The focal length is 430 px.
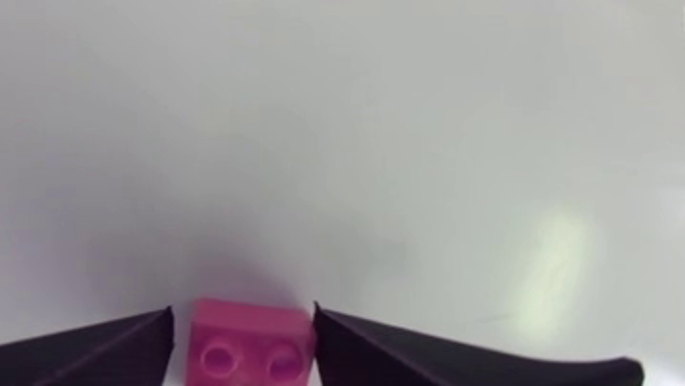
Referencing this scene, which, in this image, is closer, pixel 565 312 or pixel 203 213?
pixel 203 213

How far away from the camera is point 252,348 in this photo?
0.095 metres

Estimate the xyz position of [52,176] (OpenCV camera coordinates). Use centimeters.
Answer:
(-8.2, -0.5, 10.3)

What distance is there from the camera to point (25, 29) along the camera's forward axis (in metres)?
0.098

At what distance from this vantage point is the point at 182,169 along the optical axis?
11.1cm

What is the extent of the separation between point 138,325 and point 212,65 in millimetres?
71

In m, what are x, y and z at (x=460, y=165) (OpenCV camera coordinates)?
(0.036, -0.008, 0.127)

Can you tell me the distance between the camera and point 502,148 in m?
0.130

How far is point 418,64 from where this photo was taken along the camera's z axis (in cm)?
12.2

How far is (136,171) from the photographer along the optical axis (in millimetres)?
109

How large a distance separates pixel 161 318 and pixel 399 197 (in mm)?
72

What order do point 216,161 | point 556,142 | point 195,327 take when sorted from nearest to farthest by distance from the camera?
1. point 195,327
2. point 216,161
3. point 556,142

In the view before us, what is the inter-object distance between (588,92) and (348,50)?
91mm

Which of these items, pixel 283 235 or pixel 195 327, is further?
pixel 283 235

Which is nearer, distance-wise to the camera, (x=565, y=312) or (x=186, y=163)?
(x=186, y=163)

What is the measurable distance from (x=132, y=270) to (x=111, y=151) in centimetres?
3.4

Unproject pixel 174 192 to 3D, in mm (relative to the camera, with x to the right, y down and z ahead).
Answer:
(-45, 0, 111)

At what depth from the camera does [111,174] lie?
0.107 m

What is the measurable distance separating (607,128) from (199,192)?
144mm

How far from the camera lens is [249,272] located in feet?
0.383

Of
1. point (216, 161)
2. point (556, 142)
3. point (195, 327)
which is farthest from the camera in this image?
point (556, 142)

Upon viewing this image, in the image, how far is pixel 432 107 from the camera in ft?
0.407

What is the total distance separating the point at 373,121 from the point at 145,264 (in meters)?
0.076
